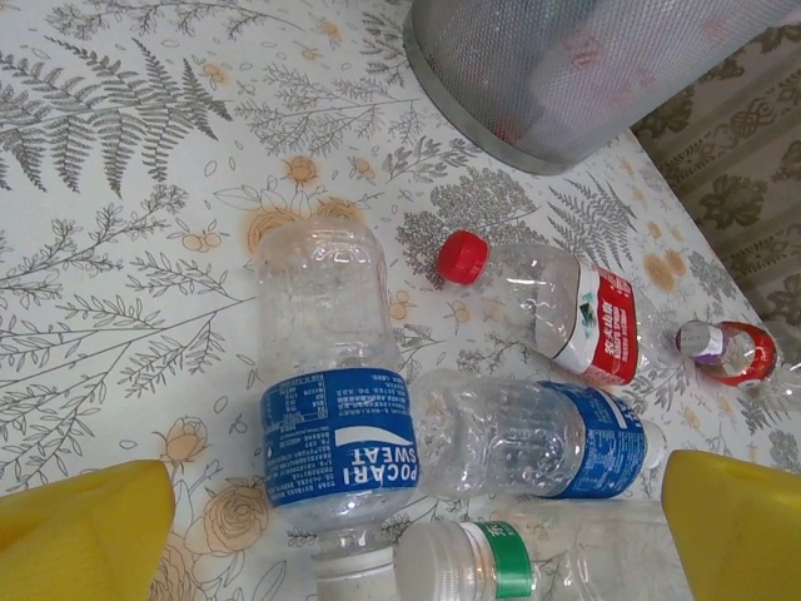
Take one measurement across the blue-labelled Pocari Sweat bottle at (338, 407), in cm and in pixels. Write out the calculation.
Actual size ~ 5.9 cm
Edges: (262, 413), (408, 402)
Size in pixels = sqrt((408 - 262)**2 + (413 - 402)**2) = 146 px
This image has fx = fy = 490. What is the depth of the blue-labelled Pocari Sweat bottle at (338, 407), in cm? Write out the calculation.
Distance from the camera = focal length * actual size / size in pixels = 490 * 5.9 / 146 = 19.8 cm
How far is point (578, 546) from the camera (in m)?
0.285
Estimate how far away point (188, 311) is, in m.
0.234
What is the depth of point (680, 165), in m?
0.612
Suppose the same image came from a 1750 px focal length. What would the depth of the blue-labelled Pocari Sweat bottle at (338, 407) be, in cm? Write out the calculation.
Distance from the camera = focal length * actual size / size in pixels = 1750 * 5.9 / 146 = 70.7 cm
